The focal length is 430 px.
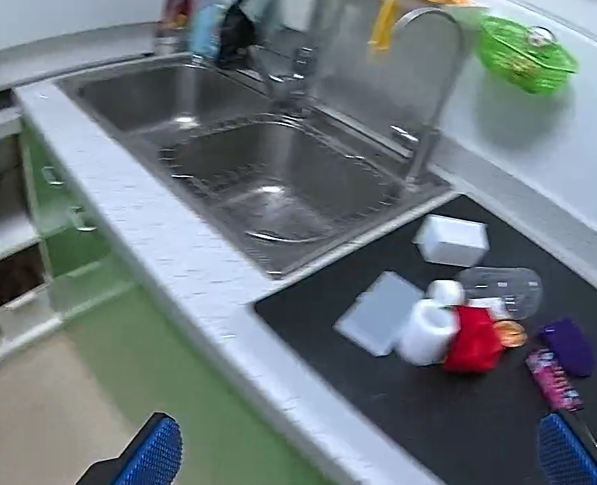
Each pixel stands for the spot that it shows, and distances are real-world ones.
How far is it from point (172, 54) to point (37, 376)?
101.2 centimetres

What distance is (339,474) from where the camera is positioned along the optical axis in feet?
0.946

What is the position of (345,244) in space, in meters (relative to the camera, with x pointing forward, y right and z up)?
(0.496, 0.054, -0.002)

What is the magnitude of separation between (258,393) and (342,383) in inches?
2.76

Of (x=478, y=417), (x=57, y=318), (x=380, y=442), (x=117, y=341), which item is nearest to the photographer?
(x=380, y=442)

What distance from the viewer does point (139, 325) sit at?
21.05 inches

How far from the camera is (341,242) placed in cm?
49.1

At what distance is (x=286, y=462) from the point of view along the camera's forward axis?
1.207 feet

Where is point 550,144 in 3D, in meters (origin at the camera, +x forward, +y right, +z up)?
(0.582, 0.389, 0.167)

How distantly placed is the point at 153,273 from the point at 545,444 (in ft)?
1.253

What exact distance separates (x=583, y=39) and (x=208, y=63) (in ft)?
2.676

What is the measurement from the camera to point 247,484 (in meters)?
0.507

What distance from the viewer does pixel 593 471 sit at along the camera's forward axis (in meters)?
0.065

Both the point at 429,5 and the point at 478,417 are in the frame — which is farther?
the point at 429,5

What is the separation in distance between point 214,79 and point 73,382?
0.943 meters

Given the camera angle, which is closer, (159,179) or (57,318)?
(159,179)

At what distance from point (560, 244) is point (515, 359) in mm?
317

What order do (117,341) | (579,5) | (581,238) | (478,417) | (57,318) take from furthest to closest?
(57,318) → (117,341) → (581,238) → (579,5) → (478,417)

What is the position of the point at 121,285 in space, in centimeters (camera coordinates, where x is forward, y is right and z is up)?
(53.6, -23.8, -5.1)

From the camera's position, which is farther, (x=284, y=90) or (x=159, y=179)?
(x=284, y=90)

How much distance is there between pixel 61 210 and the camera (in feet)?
2.174

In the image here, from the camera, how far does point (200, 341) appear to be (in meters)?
0.374

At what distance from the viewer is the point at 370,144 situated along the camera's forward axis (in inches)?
29.50
